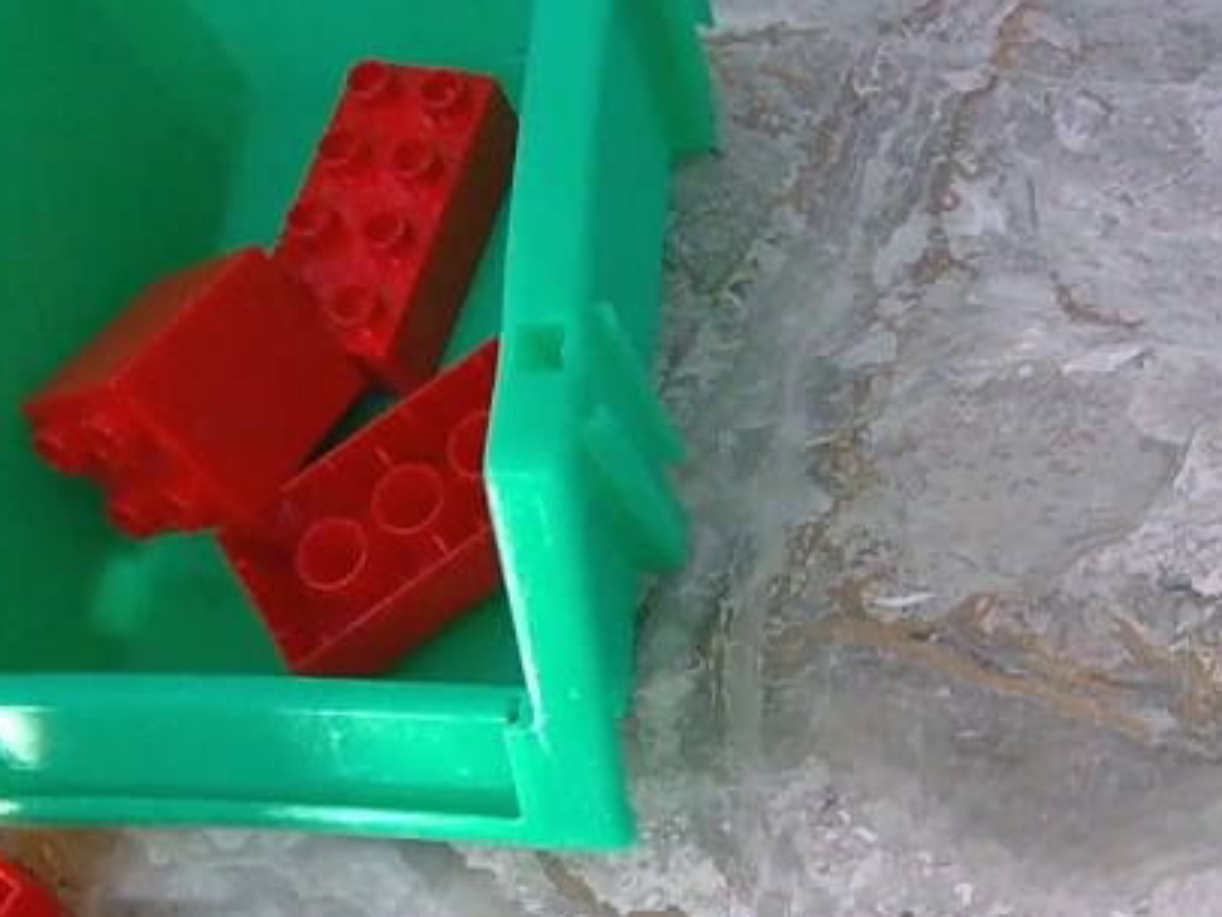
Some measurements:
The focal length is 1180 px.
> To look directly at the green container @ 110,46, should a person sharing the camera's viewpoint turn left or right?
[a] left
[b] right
a
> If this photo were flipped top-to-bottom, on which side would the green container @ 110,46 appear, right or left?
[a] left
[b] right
a
